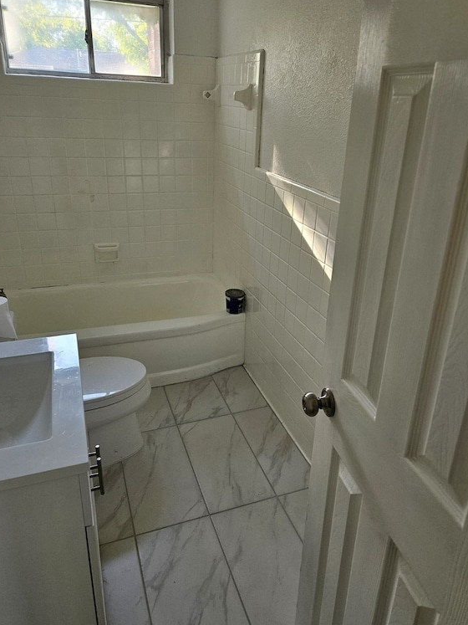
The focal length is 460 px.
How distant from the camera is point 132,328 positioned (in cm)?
263

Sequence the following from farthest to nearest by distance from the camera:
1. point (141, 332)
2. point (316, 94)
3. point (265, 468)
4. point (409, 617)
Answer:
point (141, 332), point (265, 468), point (316, 94), point (409, 617)

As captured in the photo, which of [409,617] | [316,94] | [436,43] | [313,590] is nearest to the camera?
[436,43]

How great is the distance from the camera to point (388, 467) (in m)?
0.83

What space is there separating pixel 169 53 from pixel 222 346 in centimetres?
188

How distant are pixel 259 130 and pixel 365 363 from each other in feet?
5.93

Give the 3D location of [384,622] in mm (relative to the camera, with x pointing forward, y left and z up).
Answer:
(916, -298, -611)

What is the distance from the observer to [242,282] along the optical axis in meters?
2.88

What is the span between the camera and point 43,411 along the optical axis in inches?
52.2

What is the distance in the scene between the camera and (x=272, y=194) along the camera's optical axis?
230cm

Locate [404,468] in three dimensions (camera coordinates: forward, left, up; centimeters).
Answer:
(78, -29, -26)

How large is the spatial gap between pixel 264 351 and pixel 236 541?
42.3 inches

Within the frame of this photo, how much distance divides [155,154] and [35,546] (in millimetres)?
2529

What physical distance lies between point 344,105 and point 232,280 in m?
1.59

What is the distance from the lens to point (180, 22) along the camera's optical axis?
276 centimetres

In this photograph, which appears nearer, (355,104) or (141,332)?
(355,104)

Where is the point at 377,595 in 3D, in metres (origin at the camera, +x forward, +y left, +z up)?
(0.92, -0.28, -0.56)

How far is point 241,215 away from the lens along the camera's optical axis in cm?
277

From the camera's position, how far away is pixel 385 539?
0.87 m

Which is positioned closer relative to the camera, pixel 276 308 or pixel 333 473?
pixel 333 473

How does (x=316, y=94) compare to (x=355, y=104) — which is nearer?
(x=355, y=104)

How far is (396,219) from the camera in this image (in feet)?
2.49

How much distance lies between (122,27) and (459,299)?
294 centimetres
